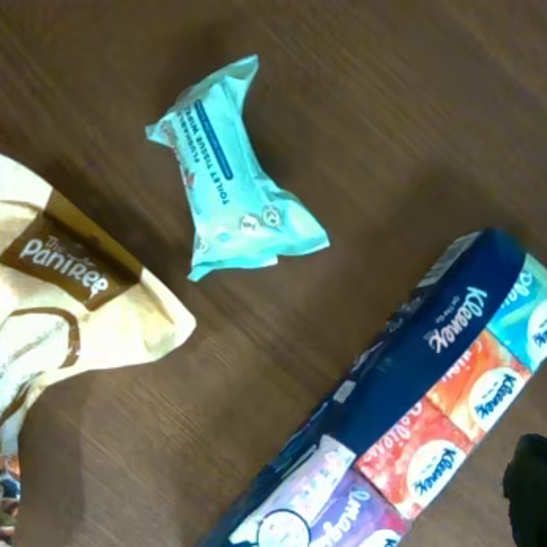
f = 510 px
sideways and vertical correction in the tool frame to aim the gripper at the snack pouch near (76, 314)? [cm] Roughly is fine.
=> The in-plane displacement from the gripper axis to the snack pouch near (76, 314) amounts to 10 centimeters left and 6 centimeters down.
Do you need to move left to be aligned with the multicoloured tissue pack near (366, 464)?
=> no
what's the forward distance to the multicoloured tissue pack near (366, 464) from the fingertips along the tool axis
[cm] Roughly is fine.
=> Roughly 13 centimeters.
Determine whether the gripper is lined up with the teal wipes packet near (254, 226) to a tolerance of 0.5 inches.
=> no
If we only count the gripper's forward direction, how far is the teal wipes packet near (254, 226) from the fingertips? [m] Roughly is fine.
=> 0.20 meters forward.
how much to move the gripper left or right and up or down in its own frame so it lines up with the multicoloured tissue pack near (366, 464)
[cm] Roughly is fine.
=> The in-plane displacement from the gripper axis to the multicoloured tissue pack near (366, 464) amounts to 6 centimeters right and 13 centimeters down.
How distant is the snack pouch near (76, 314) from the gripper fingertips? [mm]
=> The fingertips are 201 millimeters from the snack pouch near (76, 314).
